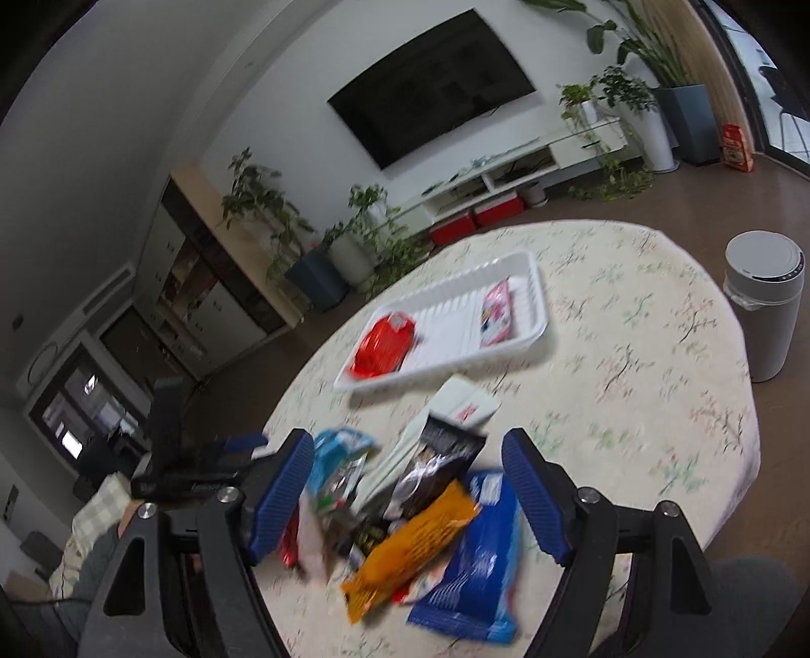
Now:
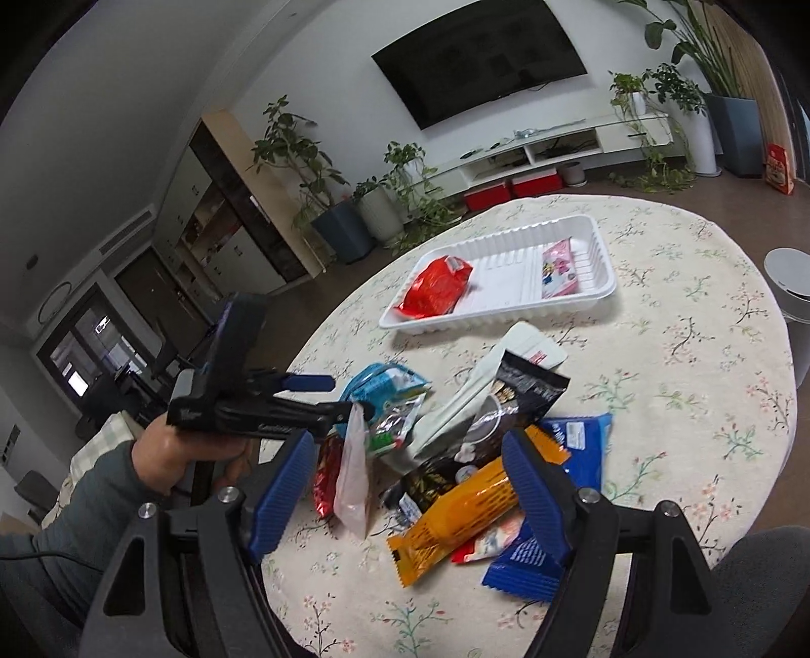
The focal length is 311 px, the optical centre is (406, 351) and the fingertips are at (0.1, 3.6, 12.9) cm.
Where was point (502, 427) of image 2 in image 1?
[423, 487]
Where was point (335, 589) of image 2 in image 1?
[304, 626]
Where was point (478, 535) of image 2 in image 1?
[412, 578]
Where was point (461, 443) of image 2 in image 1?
[389, 502]
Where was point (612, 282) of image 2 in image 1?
[542, 322]
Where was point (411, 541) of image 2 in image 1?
[354, 586]
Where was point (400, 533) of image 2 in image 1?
[351, 578]
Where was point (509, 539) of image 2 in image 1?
[435, 583]
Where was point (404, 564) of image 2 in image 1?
[353, 605]
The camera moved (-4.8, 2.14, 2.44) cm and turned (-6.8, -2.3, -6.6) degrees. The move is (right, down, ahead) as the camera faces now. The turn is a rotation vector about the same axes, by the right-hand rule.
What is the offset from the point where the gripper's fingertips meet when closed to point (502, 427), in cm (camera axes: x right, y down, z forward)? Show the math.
In image 1: (423, 487)
Lens distortion: too large to triangulate
Depth by eye ≈ 17.9 cm
Right of the camera ≈ 5.8 cm
Down from the camera ≈ 4.6 cm
Offset = (right, down, depth) − fingertips = (5.8, 4.6, 17.9) − (0.1, 3.6, 12.9) = (5.7, 1.0, 5.0) cm
If I closed now, would that point be between the fingertips? no
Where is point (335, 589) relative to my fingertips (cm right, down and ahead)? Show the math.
In image 1: (304, 626)
Lens distortion: too large to triangulate
Depth by eye ≈ 16.7 cm
Right of the camera ≈ -5.0 cm
Down from the camera ≈ 16.7 cm
Offset = (right, down, depth) − fingertips = (-5.0, 16.7, 16.7) − (0.1, 3.6, 12.9) = (-5.1, 13.1, 3.8) cm
If I closed now, would that point be between the fingertips? no
